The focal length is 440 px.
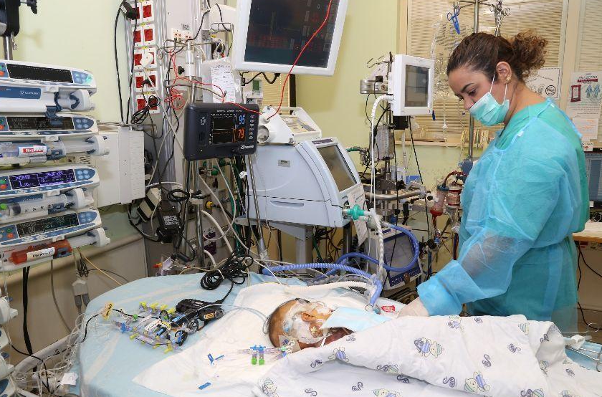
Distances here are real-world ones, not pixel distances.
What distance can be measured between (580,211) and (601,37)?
2640 mm

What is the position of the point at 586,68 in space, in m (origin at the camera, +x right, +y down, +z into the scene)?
(2.21, -1.01, 3.42)

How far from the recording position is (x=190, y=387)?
4.39ft

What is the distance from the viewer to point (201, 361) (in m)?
1.48

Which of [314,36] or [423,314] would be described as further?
[314,36]

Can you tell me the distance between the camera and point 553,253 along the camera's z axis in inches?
57.9

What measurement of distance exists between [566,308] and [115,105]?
8.68 feet

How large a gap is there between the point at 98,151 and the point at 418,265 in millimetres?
2208

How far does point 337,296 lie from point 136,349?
0.81m

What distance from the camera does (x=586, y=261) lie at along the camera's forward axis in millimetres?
3558

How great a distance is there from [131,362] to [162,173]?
1.69 m

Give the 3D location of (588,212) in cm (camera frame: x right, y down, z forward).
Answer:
(108, 5, 166)

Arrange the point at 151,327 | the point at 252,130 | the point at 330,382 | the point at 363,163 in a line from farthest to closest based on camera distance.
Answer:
1. the point at 363,163
2. the point at 252,130
3. the point at 151,327
4. the point at 330,382

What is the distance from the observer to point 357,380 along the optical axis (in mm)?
1269

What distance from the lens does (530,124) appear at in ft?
4.57

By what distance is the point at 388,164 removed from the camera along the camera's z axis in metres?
3.05

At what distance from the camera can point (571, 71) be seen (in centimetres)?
345

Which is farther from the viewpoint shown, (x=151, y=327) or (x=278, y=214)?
(x=278, y=214)

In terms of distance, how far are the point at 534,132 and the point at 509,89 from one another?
251 millimetres

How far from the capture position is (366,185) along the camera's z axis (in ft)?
10.4

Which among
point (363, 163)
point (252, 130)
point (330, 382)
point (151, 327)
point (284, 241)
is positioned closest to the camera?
point (330, 382)

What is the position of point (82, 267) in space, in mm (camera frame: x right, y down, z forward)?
(-1149, 364, 2349)

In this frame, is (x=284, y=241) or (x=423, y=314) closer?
(x=423, y=314)
